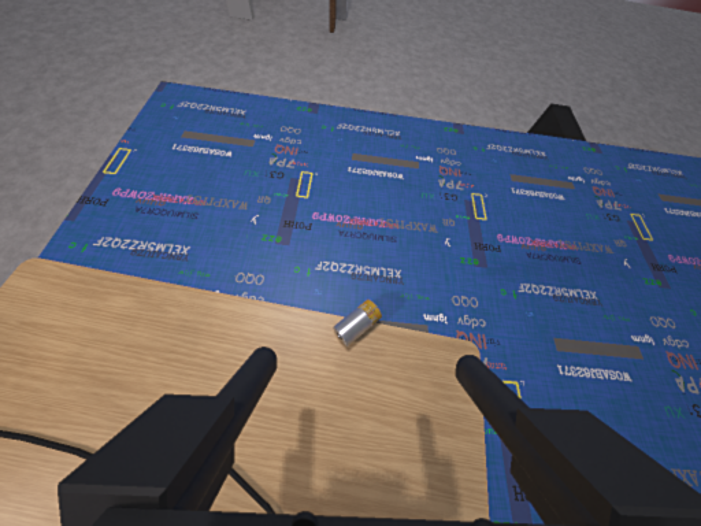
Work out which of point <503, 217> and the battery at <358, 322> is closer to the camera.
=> battery at <358, 322>
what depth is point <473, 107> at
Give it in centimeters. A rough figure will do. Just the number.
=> 177
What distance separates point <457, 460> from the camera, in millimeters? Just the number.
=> 238
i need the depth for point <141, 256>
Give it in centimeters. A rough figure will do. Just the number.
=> 30
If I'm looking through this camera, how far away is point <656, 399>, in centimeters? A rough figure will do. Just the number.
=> 28
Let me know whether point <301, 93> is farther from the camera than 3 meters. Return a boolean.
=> false
